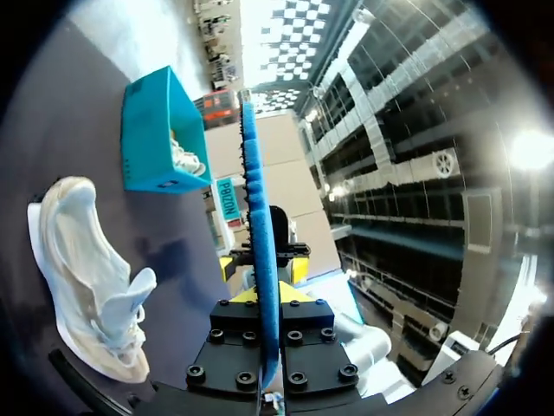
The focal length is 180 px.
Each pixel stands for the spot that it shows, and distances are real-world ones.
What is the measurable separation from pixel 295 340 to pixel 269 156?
257.4 cm

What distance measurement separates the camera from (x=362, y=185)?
20.005 ft

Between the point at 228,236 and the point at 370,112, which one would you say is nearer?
the point at 228,236

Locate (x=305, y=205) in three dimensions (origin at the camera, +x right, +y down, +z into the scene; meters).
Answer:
(0.387, -0.086, 2.364)

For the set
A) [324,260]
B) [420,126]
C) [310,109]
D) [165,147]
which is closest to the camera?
[165,147]

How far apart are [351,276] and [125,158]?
8.804 metres

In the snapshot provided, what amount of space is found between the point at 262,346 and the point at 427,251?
562.6 cm

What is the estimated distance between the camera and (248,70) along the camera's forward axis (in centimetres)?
566.6

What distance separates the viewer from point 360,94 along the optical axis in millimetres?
4556

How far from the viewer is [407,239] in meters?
4.444

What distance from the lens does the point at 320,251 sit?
2.234 metres

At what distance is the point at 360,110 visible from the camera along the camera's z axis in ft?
16.022

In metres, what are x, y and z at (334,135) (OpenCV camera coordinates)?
(2.373, -3.080, 6.624)

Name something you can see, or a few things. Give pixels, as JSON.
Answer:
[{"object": "shoe", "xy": [86, 277]}, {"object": "insole", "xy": [259, 226]}]

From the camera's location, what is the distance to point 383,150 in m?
4.607

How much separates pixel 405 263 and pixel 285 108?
27.290 ft

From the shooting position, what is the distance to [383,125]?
14.794 feet

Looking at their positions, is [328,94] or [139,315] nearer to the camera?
[139,315]
